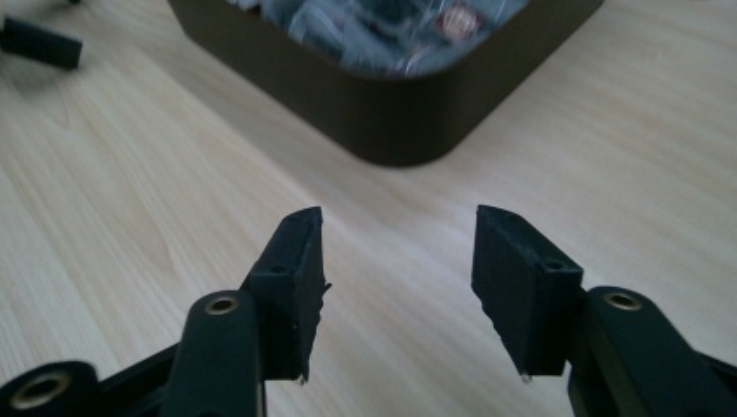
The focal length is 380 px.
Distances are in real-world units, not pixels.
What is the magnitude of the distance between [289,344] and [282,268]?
0.59 inches

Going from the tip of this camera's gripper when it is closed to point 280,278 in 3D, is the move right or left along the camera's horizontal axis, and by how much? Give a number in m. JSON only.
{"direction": "left", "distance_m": 0.025}

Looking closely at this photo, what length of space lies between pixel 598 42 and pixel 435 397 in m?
0.25

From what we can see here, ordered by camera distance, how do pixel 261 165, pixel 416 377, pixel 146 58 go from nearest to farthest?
1. pixel 416 377
2. pixel 261 165
3. pixel 146 58

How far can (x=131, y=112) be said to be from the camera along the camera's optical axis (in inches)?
9.71

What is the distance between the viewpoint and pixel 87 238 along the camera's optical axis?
198 mm

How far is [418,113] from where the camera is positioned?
17.4cm

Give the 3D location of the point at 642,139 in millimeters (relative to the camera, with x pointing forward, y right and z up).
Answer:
(208, 152, 38)

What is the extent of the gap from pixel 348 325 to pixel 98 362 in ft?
0.36

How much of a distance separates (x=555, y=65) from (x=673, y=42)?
0.269 ft

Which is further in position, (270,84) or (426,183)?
(270,84)

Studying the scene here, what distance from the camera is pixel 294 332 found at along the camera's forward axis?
2.85 inches

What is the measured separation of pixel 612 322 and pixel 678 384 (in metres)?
0.01

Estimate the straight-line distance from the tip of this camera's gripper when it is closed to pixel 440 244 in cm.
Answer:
7.6

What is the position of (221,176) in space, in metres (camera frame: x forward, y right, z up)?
(0.214, -0.083, 0.018)

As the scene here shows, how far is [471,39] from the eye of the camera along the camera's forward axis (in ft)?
0.59

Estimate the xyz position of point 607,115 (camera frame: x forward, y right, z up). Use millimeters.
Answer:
(218, 139, 54)

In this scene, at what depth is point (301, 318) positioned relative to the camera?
74 millimetres

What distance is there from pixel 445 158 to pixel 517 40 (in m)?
0.07

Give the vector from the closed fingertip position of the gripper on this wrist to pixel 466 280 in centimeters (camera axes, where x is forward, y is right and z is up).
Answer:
(6.1, 3.7, -2.7)

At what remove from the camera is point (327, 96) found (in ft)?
0.62

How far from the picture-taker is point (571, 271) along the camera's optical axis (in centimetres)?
6.9

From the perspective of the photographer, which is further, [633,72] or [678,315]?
[633,72]

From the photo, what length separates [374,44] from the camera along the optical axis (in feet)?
0.59

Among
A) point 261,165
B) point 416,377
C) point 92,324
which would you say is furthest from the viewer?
point 261,165

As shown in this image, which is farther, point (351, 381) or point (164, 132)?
point (164, 132)

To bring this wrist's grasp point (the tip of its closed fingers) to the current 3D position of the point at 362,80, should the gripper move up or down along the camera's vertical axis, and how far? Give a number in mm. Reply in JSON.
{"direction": "up", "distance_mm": 61}
